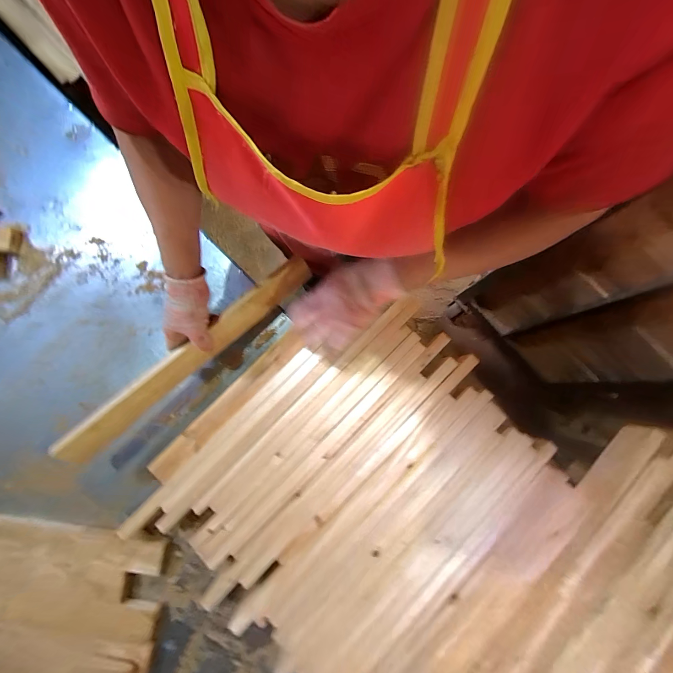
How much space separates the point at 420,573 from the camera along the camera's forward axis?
446 mm

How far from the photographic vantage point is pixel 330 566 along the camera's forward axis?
1.454 feet

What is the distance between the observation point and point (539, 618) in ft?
1.302

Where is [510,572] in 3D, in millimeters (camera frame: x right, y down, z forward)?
(265, 358, 433)

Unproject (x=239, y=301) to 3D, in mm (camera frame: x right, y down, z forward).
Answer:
(-170, -61, 498)

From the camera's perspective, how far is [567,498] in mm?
447

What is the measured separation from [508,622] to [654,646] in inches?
7.41

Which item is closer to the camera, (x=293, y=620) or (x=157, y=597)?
(x=293, y=620)

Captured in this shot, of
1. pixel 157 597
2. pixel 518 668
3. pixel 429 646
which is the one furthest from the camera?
pixel 157 597

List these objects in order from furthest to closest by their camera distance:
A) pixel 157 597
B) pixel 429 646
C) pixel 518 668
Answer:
1. pixel 157 597
2. pixel 429 646
3. pixel 518 668

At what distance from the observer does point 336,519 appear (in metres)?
0.456

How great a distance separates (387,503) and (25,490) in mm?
664

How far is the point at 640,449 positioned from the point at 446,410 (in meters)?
0.282

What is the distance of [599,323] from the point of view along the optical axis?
75.9cm

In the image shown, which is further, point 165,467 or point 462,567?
point 165,467

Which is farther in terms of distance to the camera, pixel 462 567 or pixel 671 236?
pixel 671 236

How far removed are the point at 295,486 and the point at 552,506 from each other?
0.409 metres

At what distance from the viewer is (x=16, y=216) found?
638mm

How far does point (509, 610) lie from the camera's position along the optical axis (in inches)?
16.21

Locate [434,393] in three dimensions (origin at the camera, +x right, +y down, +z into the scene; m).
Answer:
(0.168, 0.099, 0.489)

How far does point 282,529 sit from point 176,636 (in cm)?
27.9

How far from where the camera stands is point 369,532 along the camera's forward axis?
0.453 metres

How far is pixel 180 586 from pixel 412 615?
0.390 meters
